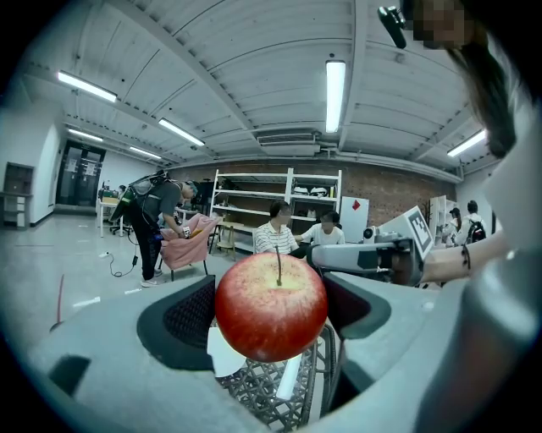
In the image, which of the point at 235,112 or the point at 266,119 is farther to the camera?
the point at 266,119

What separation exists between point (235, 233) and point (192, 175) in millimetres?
3175

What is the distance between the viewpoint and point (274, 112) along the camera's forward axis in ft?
6.830

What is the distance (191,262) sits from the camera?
1371 mm

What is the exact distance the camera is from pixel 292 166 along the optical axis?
10.878ft

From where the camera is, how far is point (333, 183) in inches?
105.70

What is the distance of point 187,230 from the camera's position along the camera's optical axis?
4.538ft

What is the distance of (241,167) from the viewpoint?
3.845m

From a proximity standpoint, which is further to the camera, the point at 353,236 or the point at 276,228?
the point at 353,236

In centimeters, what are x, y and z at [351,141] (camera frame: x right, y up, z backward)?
(187.9, 169.7, -249.1)

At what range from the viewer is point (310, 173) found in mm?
3152

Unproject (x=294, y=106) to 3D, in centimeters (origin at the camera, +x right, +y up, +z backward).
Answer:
(41.6, 191.3, -188.1)

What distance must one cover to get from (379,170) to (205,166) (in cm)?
561.2

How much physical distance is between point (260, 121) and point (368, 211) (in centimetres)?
323.4

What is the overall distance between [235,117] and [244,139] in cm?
114.6

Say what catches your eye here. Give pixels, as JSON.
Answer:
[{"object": "apple", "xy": [271, 306]}]

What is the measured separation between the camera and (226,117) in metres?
2.290

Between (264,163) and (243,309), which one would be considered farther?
(264,163)
